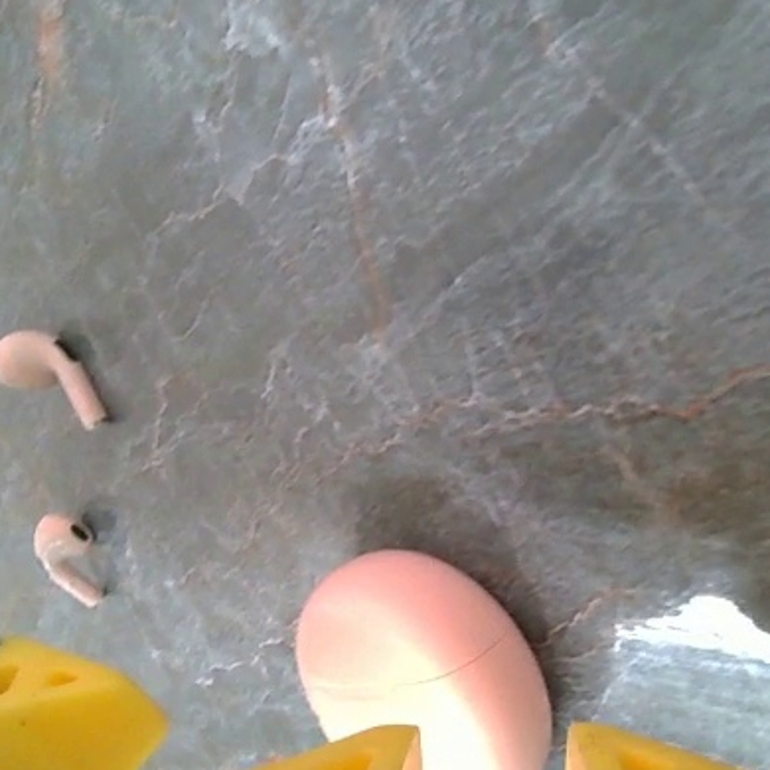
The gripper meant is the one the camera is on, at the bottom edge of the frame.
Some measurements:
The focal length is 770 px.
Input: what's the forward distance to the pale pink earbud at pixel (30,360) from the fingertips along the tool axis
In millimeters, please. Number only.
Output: 117
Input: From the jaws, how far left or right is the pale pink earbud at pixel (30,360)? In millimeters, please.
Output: 117 left
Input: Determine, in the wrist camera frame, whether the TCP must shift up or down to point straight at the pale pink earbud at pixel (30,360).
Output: up
